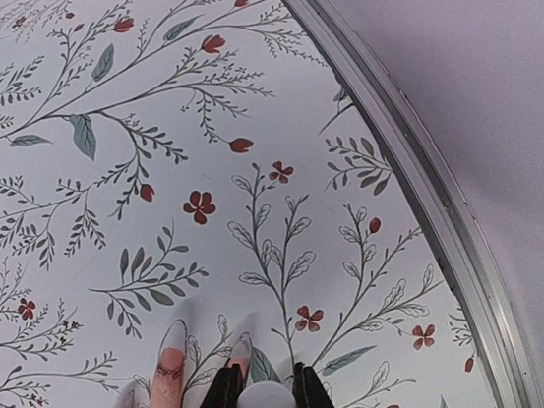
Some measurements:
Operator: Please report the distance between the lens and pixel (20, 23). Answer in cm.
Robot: 21.2
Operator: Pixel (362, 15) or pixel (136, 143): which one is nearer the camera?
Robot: pixel (136, 143)
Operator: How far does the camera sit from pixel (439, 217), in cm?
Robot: 18.6
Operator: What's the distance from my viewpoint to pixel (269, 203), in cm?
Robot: 17.1
